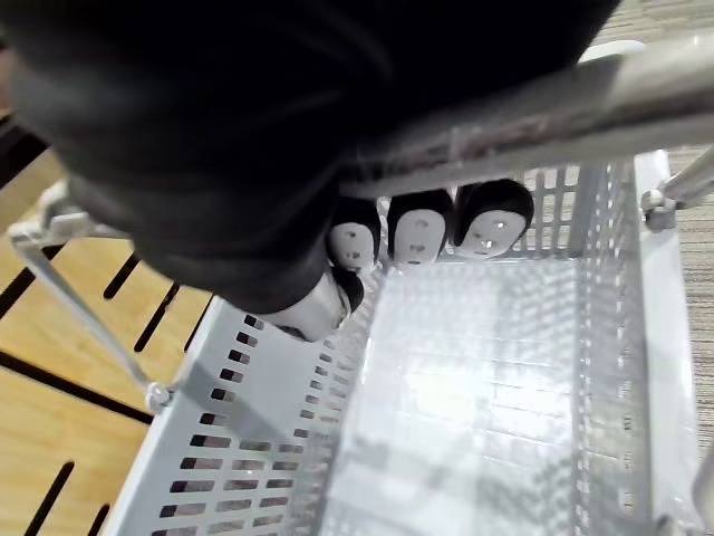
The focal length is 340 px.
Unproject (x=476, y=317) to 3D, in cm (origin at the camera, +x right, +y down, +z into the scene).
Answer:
(13.2, 3.7, 34.7)

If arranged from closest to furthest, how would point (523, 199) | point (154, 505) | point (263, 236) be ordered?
point (263, 236), point (523, 199), point (154, 505)

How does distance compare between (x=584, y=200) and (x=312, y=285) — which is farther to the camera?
(x=584, y=200)

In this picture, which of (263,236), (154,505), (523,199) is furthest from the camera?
(154,505)

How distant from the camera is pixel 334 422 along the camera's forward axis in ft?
1.099

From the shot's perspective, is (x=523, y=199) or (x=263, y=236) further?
(x=523, y=199)

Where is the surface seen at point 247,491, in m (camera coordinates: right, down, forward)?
(-0.076, 0.158, 0.253)

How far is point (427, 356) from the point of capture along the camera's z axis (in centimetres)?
34.8

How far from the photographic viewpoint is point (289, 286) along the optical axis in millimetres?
75

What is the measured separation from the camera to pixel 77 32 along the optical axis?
0.121 ft

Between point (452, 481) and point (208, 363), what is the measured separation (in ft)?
0.748

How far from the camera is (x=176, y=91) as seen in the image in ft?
0.139

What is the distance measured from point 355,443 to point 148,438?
0.651 ft

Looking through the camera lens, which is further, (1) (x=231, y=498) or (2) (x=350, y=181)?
(1) (x=231, y=498)

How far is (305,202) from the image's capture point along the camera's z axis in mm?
63

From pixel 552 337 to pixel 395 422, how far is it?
16.8 centimetres

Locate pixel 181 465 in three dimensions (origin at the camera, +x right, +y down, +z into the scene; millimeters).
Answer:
(-103, 114, 209)

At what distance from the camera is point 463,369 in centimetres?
33.0

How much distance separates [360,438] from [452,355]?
0.405ft

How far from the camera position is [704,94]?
42mm

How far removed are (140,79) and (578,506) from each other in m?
0.343

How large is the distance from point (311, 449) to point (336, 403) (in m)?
0.050

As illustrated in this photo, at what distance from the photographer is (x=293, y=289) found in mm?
78
